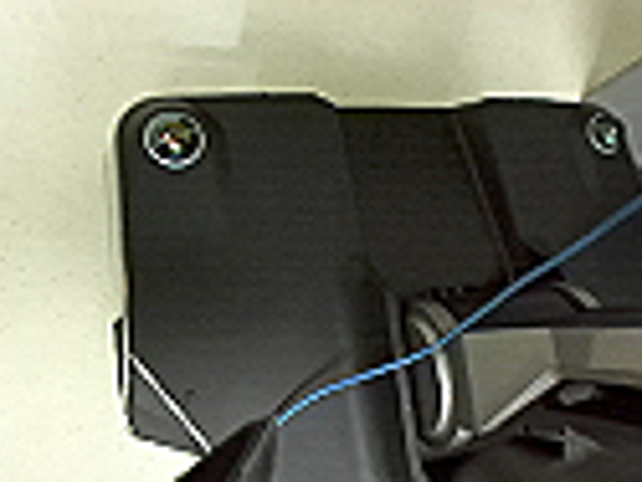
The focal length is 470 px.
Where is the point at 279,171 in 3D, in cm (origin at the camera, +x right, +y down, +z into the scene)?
(-4.1, -7.0, 47.3)

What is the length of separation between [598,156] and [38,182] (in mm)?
765

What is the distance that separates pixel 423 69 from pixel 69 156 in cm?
63.7

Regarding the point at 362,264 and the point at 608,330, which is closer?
the point at 608,330

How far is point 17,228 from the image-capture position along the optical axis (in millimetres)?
659

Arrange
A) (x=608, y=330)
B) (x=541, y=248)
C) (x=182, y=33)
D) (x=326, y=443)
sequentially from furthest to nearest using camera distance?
(x=182, y=33) > (x=541, y=248) > (x=326, y=443) > (x=608, y=330)

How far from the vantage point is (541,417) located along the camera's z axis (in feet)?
1.028

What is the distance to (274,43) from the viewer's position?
82.2cm

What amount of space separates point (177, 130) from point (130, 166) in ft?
0.177

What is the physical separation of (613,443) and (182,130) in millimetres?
416

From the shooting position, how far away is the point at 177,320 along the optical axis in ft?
1.379

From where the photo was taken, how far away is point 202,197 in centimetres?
45.1

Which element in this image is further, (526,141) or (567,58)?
(567,58)

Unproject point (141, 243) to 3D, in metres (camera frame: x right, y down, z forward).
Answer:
(-0.161, 0.002, 0.429)

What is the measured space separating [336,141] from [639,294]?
0.418 m

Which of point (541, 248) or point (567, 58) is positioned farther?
point (567, 58)

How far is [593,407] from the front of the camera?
284mm

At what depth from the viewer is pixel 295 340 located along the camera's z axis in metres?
0.429

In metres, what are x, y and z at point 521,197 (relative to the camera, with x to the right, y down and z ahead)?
(0.237, -0.052, 0.541)

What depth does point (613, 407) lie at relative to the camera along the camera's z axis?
27.4 cm

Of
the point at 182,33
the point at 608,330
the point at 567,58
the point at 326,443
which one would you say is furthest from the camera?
the point at 567,58

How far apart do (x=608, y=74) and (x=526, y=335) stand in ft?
3.259

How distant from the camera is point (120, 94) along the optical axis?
726 mm
